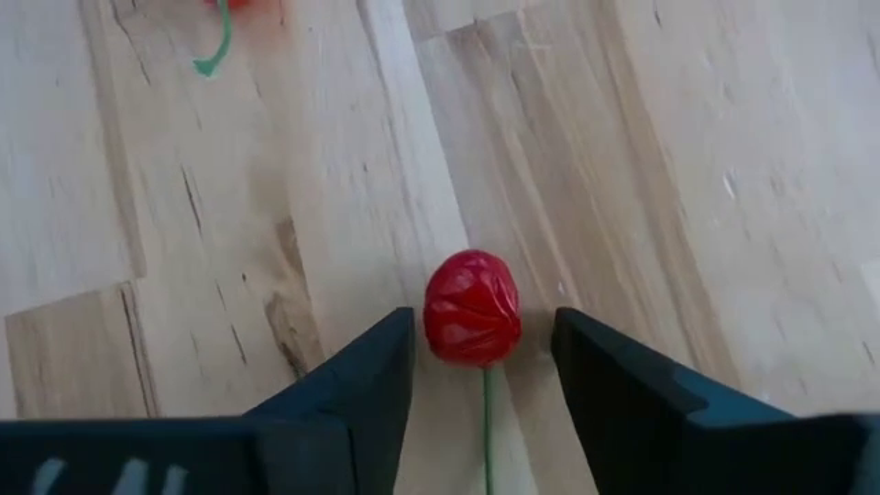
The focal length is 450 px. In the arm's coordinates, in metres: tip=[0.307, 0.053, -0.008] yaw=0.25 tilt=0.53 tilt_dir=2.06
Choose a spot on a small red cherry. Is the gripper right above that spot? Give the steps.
Small red cherry: at (472, 305)
Where the gripper would land: (490, 326)
Gap right in the image ≈ -0.003 m
Gap up in the image ≈ 0.004 m
Image right, in the arm's axes = (cos(yaw), sin(yaw)) = (cos(0.25), sin(0.25)) = (0.969, 0.247)
Image up, in the arm's axes = (-sin(yaw), cos(yaw)) = (-0.247, 0.969)
Move = gap right × image right + gap up × image up = -0.003 × (0.969, 0.247) + 0.004 × (-0.247, 0.969) = (-0.004, 0.003) m
Goal = tip + move = (0.307, 0.053) + (-0.004, 0.003) = (0.303, 0.056) m
Distance to move = √((-0.004)² + 0.003²) = 0.005 m
Lined up (within 0.02 m)? 0.005 < 0.02, so yes
